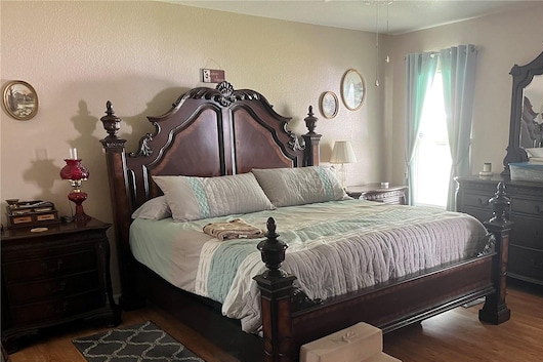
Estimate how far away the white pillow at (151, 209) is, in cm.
373.8
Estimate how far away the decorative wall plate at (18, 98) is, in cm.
344.1
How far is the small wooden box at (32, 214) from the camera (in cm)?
340.8
